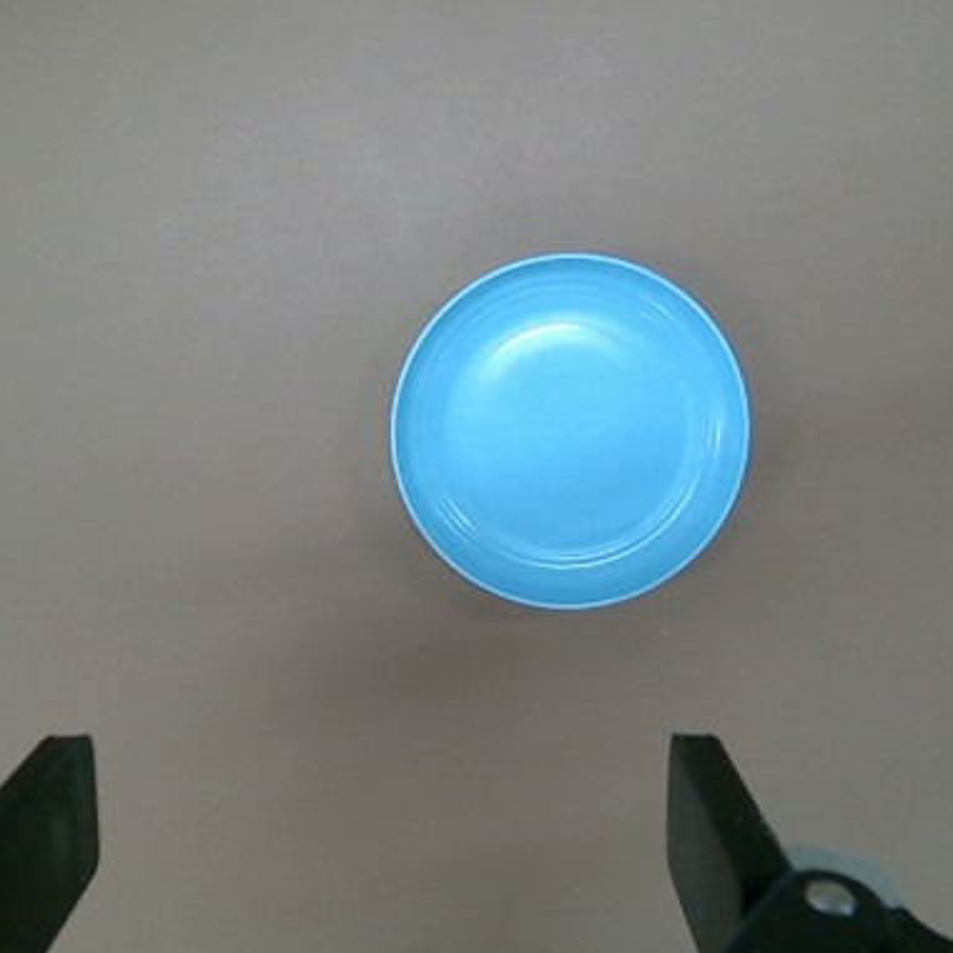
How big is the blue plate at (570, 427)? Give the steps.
Physical span ≈ 19.6 cm
Edge pixels: (444, 557), (696, 305)
Apparent span = sqrt((696 - 444)^2 + (557 - 305)^2) = 356 px
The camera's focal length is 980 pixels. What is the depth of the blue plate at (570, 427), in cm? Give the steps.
Distance = focal length * physical span / apparent span = 980 * 19.6 / 356 = 54.0 cm
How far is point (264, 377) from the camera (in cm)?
55.8
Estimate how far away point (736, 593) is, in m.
0.57
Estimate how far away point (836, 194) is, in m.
0.54
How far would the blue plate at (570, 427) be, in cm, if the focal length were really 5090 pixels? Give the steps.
Distance = focal length * physical span / apparent span = 5090 * 19.6 / 356 = 280.2 cm
